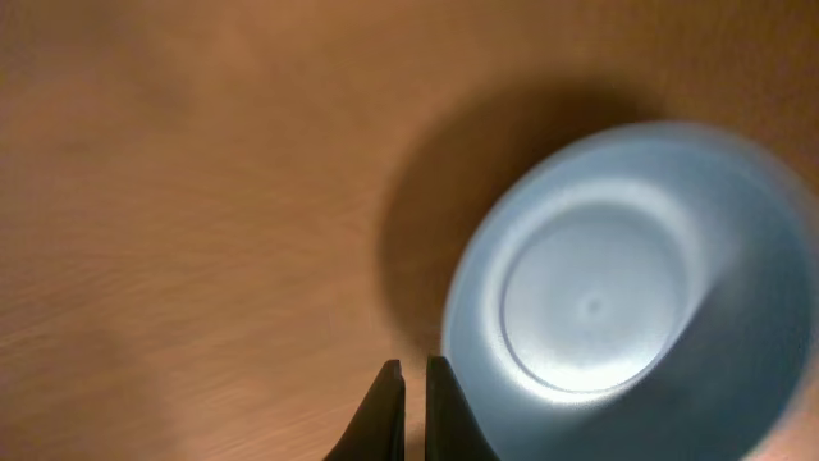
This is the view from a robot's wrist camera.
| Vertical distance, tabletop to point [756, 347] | 3.1 cm |
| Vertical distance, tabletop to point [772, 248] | 3.5 cm |
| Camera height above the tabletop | 23.8 cm |
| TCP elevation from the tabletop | 15.0 cm |
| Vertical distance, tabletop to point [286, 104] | 0.0 cm |
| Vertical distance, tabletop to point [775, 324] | 3.6 cm |
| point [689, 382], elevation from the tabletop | 1.8 cm |
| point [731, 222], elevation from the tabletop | 2.3 cm |
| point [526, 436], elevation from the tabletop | 2.3 cm |
